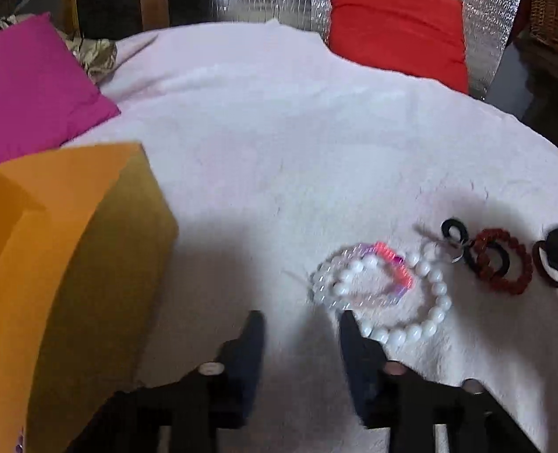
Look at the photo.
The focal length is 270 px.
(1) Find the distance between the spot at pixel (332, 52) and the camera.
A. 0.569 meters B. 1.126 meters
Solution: A
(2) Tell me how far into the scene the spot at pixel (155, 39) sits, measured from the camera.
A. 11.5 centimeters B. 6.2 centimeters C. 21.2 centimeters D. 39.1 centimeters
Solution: D
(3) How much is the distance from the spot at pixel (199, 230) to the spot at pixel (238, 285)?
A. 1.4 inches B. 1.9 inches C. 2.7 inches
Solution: B
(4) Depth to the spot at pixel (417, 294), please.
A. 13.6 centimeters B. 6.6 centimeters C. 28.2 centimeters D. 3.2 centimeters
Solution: A
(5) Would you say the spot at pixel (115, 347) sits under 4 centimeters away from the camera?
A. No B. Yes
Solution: A
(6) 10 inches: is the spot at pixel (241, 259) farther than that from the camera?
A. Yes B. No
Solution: B
